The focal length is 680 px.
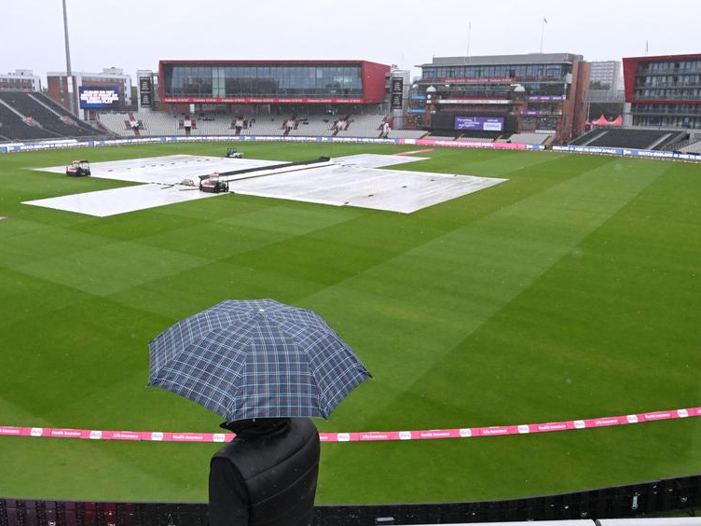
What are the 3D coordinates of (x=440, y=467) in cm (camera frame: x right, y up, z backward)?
(168, -385, -1291)

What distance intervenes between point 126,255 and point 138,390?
41.2 feet

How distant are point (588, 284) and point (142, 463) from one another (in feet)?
56.3

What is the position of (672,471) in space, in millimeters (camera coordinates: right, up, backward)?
(5982, -3882, -12993)

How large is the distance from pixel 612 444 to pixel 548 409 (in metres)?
1.61

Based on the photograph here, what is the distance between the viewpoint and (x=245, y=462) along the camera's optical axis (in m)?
3.71

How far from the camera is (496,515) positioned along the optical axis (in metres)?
11.0

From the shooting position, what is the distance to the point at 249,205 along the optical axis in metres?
39.0

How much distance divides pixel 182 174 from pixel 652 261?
3648 cm

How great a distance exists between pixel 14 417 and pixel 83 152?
216 ft

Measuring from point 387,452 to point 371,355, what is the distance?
174 inches

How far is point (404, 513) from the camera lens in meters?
10.8

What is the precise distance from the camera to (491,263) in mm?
26944

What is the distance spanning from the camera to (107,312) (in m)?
20.1

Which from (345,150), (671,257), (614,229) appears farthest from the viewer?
(345,150)

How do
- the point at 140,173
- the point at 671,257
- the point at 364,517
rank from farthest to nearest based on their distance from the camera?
the point at 140,173, the point at 671,257, the point at 364,517

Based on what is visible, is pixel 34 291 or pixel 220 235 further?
pixel 220 235

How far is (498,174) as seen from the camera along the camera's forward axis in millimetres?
56203

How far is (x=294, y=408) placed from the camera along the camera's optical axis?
4.00 metres

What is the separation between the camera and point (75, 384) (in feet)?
50.9

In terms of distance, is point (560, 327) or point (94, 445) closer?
point (94, 445)

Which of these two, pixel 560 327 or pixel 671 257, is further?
pixel 671 257

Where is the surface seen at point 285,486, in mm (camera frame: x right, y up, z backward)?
(-368, -1256, -3811)
